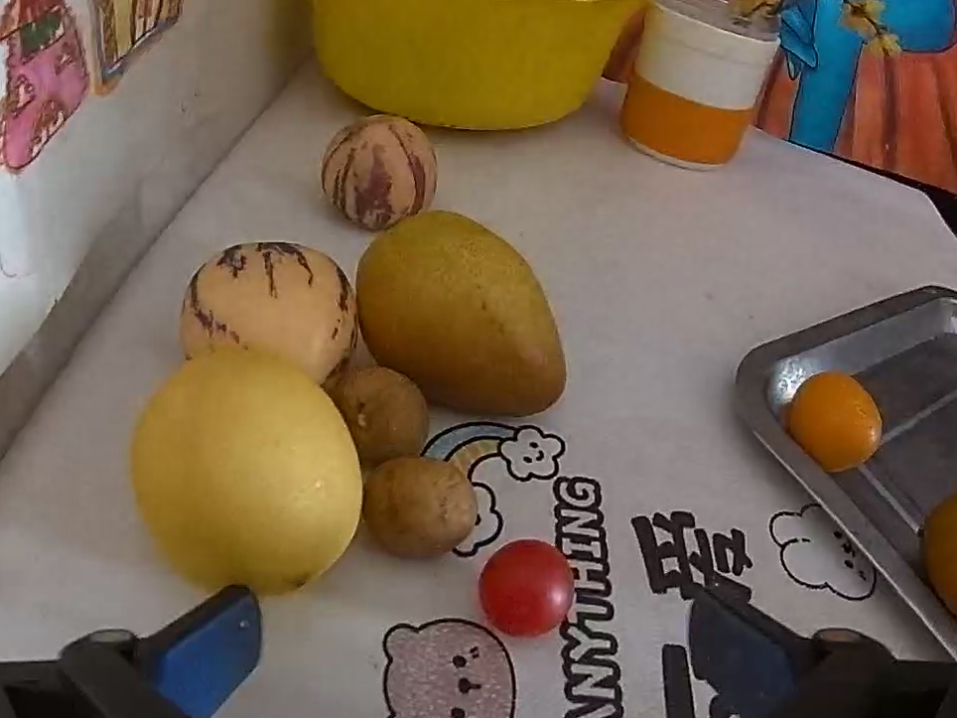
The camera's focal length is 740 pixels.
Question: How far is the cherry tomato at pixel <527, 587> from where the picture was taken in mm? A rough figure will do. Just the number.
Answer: 172

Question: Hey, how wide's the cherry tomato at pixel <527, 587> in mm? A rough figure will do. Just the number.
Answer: 24

